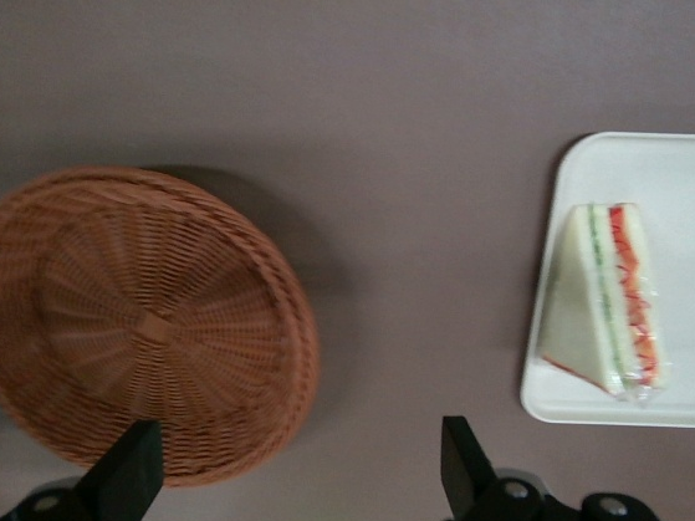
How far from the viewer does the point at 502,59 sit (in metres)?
0.35

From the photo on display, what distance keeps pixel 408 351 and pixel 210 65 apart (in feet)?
0.94

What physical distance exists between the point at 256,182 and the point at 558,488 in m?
0.43

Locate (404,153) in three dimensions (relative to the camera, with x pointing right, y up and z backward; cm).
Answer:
(4.5, 8.4, -37.7)

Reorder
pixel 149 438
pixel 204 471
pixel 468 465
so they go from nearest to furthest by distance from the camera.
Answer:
pixel 468 465
pixel 149 438
pixel 204 471

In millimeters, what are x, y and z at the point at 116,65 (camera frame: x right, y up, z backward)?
(-173, 146, -367)

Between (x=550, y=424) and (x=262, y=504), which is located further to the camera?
(x=262, y=504)

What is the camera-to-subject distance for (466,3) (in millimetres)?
337

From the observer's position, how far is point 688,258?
0.39 metres

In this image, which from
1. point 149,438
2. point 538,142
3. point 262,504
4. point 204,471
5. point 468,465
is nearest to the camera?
point 468,465

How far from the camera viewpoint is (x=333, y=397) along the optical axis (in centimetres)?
46.2

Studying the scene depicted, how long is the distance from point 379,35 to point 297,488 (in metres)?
0.44

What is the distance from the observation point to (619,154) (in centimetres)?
36.3

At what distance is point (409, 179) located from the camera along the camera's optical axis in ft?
1.26

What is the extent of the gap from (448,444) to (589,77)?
12.57 inches

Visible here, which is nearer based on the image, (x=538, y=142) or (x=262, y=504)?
(x=538, y=142)

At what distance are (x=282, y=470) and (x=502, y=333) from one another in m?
0.27

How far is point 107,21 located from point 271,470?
1.406ft

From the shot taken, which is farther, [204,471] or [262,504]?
[262,504]

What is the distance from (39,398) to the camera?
438mm

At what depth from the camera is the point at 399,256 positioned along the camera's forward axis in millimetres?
408

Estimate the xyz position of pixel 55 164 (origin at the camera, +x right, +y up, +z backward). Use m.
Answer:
(-0.236, 0.077, -0.397)

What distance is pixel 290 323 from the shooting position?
0.37m
